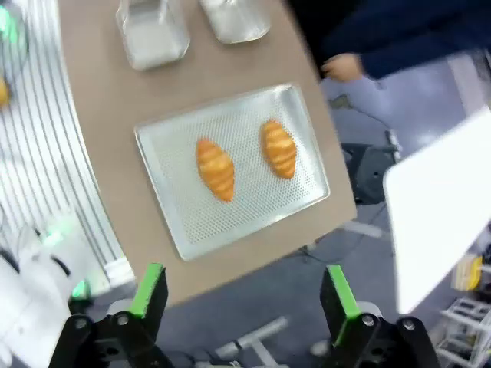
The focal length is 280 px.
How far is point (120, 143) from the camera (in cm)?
54.0
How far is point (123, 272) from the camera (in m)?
0.680
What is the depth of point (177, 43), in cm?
56.1
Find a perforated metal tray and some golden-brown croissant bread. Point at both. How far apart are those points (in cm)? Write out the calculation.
Perforated metal tray: pixel (203, 224), depth ≈ 60.7 cm
Golden-brown croissant bread: pixel (215, 165), depth ≈ 56.3 cm
Offset across the image ≈ 13.0 cm
Depth offset = 60.7 - 56.3 = 4.4 cm
Total distance = √(offset across the image² + depth offset²) = √(13.0² + 4.4²) = 13.7 cm
